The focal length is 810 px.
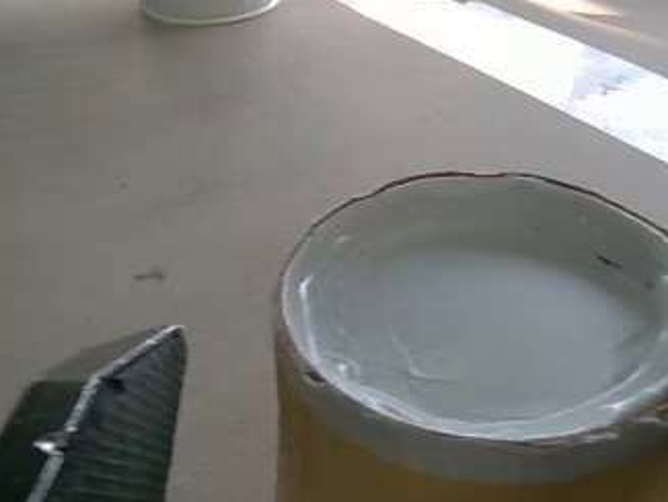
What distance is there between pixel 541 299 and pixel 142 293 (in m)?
0.155

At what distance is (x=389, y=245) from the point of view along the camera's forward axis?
10.8 cm

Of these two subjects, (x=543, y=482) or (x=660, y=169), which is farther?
(x=660, y=169)

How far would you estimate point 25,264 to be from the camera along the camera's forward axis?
0.240 m

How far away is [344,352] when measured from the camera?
0.094 meters

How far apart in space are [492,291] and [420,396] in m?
0.019

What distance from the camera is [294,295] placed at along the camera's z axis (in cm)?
10.2

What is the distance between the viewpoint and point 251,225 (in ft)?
0.839

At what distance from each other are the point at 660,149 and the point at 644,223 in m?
0.202

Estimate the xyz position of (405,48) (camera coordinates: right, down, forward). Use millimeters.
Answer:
(32, -92, 368)

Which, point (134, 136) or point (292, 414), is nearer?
point (292, 414)

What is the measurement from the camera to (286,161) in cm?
28.8

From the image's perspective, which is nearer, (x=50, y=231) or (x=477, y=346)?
(x=477, y=346)

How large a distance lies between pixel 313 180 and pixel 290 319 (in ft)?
0.602

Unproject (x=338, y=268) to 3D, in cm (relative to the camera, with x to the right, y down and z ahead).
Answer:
(0.0, 0.2, 10.6)

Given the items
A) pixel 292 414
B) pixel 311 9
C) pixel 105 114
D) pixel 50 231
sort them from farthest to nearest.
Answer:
1. pixel 311 9
2. pixel 105 114
3. pixel 50 231
4. pixel 292 414

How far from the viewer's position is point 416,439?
86 millimetres

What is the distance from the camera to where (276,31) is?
386 millimetres

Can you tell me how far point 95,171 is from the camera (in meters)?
0.283

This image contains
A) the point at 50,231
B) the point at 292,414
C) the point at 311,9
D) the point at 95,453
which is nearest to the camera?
the point at 95,453

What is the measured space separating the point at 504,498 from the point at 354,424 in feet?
0.059

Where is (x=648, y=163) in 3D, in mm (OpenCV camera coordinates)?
(112, -31, 287)

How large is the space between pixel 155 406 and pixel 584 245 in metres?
0.056
